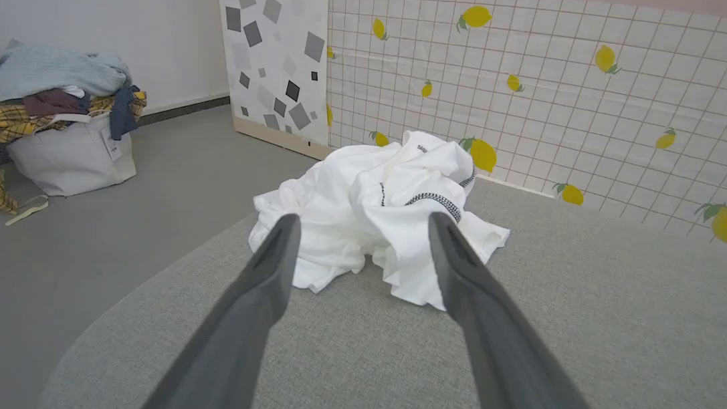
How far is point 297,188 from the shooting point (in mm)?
359

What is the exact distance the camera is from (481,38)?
84.0 centimetres

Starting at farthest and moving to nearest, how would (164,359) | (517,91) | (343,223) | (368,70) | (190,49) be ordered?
(190,49)
(368,70)
(517,91)
(343,223)
(164,359)

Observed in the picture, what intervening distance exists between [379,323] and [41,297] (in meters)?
0.898

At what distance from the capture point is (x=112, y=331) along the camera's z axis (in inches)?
9.89

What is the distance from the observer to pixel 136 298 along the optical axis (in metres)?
0.282

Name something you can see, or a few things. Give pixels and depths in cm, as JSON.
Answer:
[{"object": "garment", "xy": [374, 218], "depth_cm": 24.2}]

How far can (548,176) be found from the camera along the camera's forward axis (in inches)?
35.59

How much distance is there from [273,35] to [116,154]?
0.691m

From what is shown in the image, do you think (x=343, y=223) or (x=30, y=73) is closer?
(x=343, y=223)

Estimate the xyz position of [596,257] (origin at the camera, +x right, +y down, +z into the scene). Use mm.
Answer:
(238, 54, 340)

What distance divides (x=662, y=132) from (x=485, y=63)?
43.2cm

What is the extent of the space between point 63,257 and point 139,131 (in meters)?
0.920

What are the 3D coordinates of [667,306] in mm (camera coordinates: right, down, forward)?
(266, 89, 286)

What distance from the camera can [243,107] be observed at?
142.1 centimetres

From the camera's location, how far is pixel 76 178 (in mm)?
1033

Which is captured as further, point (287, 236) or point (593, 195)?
point (593, 195)

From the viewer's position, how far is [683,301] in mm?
293
